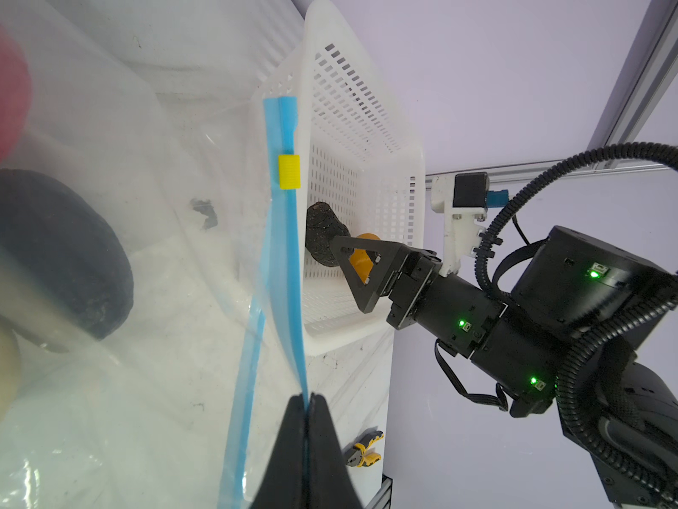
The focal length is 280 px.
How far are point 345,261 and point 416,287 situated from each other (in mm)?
71

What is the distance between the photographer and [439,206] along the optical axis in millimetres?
279

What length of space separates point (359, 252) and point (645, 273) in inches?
7.68

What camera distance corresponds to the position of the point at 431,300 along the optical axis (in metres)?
0.269

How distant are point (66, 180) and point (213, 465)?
25.9 cm

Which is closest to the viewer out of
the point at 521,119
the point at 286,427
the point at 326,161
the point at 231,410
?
the point at 286,427

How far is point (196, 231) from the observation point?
241 millimetres

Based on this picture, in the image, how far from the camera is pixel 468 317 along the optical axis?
254 mm

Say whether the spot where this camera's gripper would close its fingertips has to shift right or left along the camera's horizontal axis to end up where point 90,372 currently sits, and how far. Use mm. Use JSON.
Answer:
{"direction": "left", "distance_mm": 156}

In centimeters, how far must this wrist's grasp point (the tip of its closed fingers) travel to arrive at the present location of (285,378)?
28.5

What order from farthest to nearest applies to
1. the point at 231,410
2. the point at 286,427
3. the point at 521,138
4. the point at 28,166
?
the point at 521,138, the point at 231,410, the point at 28,166, the point at 286,427

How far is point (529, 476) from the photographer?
63.3cm

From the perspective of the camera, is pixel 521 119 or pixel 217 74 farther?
pixel 521 119

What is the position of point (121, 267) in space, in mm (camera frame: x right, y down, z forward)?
(-156, 8, 190)

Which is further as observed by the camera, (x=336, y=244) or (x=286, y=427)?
(x=336, y=244)

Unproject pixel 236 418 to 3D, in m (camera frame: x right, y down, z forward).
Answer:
(-0.108, 0.158, 0.289)

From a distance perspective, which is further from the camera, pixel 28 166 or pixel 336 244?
pixel 336 244

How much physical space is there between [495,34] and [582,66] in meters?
0.143

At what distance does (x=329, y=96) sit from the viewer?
321mm

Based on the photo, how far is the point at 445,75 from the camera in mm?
470

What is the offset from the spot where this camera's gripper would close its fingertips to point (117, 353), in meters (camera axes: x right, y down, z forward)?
(-0.148, 0.017, 0.095)

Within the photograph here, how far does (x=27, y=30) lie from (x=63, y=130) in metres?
0.051

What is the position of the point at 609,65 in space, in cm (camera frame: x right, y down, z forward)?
(37.4, -24.6, 43.8)

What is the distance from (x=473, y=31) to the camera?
0.398m

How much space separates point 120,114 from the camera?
185mm

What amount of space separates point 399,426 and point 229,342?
0.628 m

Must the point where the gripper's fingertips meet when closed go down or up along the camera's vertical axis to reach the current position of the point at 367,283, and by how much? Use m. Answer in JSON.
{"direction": "up", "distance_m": 0.025}
